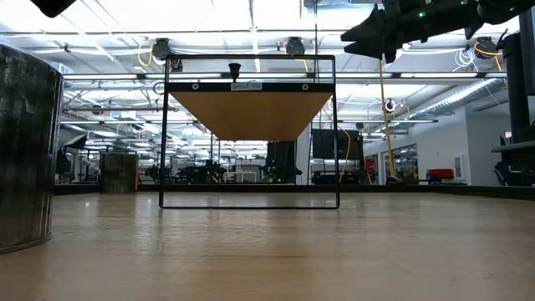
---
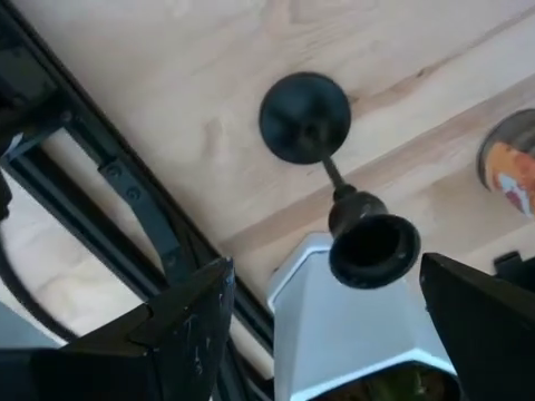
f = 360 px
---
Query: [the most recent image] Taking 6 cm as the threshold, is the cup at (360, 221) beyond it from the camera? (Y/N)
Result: Y
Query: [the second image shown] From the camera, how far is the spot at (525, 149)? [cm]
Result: 25.0 cm.
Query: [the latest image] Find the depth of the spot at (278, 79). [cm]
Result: Looks like 25.9 cm.
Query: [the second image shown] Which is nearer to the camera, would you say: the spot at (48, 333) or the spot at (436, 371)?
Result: The closer one is the spot at (436, 371).
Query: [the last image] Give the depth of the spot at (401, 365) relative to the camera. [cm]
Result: 21.4 cm, roughly.
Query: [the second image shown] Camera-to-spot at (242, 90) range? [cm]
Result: The camera is 26.3 cm from the spot at (242, 90).
